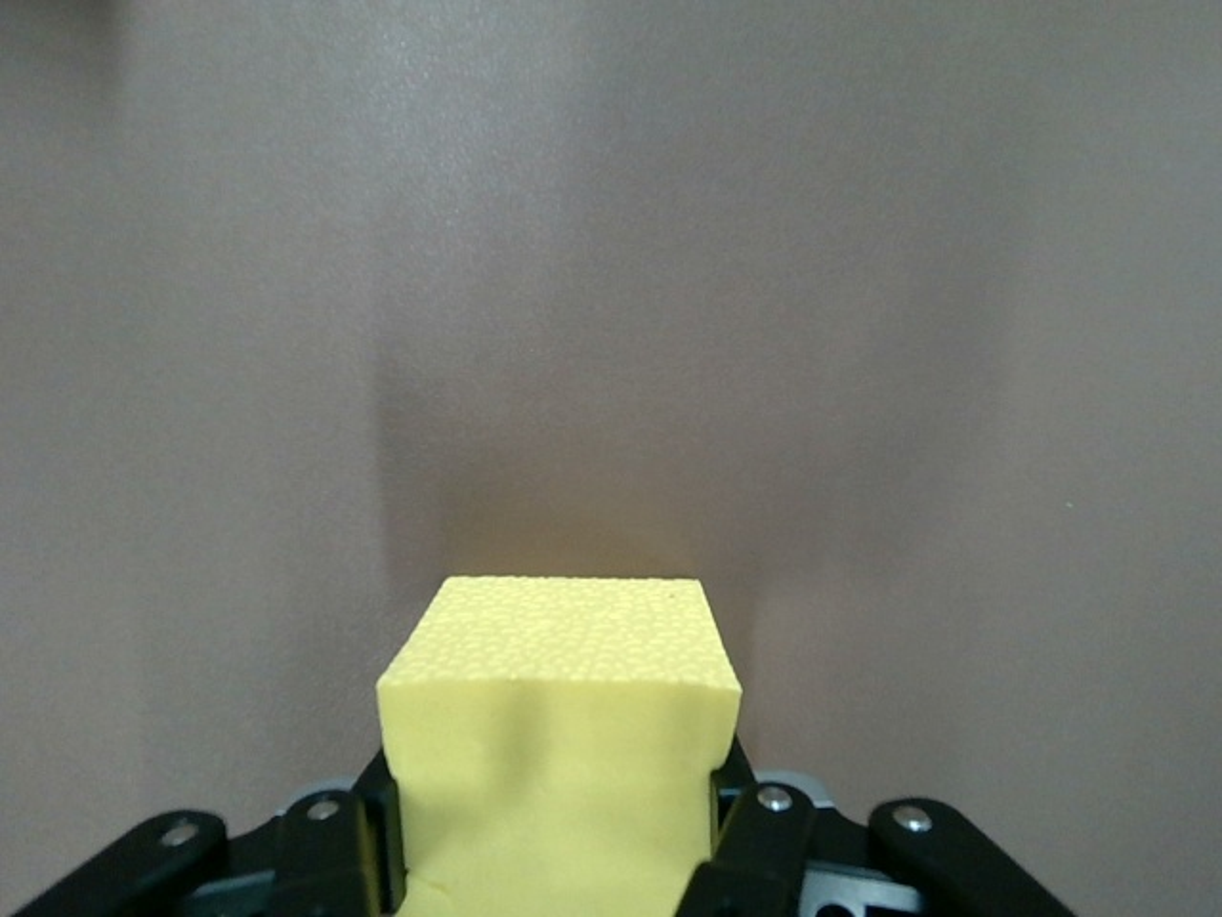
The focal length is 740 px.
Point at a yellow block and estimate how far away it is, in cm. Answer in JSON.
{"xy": [558, 715], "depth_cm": 11.5}
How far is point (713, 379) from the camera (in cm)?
17.2
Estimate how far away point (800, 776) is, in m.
0.17
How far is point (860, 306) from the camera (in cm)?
17.1
